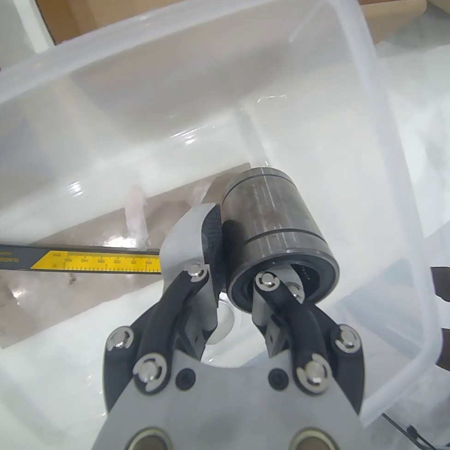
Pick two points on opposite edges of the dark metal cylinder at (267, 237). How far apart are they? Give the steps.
True span ≈ 4.9 cm
Opposite edges: (222, 244), (319, 230)
Span in pixels = sqrt((319 - 222)^2 + (244 - 230)^2) = 98 px
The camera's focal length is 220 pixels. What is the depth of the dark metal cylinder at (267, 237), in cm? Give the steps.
Distance from the camera = focal length * true span / span in pixels = 220 * 4.9 / 98 = 11.0 cm
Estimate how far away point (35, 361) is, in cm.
14.9
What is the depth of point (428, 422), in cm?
134.9
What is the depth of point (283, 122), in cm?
17.7
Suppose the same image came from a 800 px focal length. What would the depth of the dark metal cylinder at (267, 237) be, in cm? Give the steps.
Distance from the camera = focal length * true span / span in pixels = 800 * 4.9 / 98 = 40.0 cm
